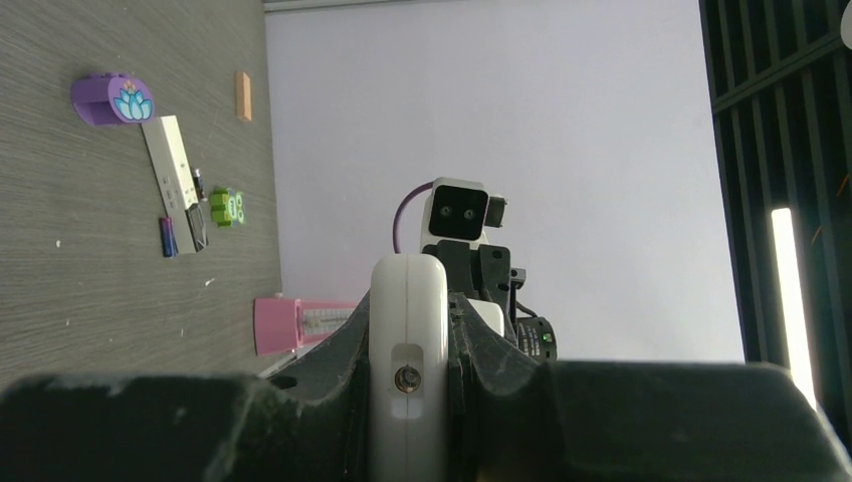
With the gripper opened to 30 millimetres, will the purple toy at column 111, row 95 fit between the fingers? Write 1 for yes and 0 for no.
0
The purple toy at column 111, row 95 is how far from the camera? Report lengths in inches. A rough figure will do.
The camera is 14 inches from the purple toy at column 111, row 95.
